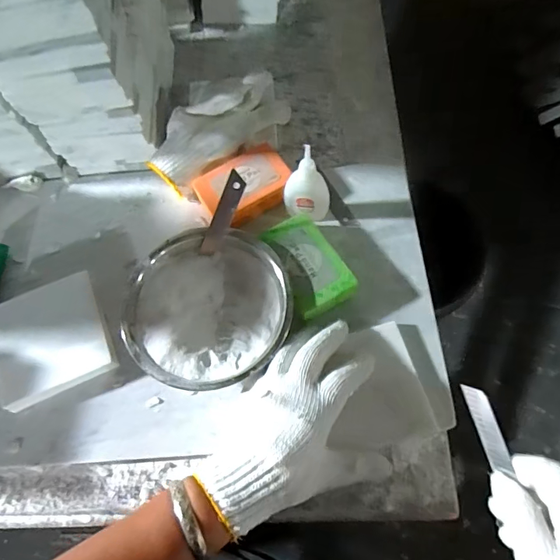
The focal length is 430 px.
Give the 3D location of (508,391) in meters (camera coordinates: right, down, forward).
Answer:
(0.597, 0.290, 1.131)

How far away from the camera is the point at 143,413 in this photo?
0.39 meters

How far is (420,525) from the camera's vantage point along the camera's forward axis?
38.59 inches

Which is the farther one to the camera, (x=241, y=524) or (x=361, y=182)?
(x=361, y=182)

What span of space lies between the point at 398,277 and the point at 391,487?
191 mm

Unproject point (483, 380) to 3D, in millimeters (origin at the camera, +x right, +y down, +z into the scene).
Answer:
(524, 259, 1113)

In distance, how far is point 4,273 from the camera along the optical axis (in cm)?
44.5

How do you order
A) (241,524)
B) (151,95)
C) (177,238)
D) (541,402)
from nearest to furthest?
(241,524) < (177,238) < (151,95) < (541,402)

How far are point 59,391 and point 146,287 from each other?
123mm

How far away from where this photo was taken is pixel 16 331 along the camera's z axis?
406 millimetres

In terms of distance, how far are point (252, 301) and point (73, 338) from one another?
0.555 feet

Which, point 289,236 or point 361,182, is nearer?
point 289,236

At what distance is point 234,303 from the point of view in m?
0.41

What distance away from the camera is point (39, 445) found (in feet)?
1.28

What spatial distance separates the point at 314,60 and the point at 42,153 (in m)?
0.34

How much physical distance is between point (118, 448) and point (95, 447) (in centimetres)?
2.0

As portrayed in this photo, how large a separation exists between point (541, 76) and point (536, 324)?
74.3 centimetres

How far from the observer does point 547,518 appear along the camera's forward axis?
298 millimetres

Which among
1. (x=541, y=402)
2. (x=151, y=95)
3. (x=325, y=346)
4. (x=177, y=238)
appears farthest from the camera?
(x=541, y=402)

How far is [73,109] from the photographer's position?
0.40 m

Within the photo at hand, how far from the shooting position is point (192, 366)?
37.2 cm

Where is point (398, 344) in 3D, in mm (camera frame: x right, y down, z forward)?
(107, 58, 391)
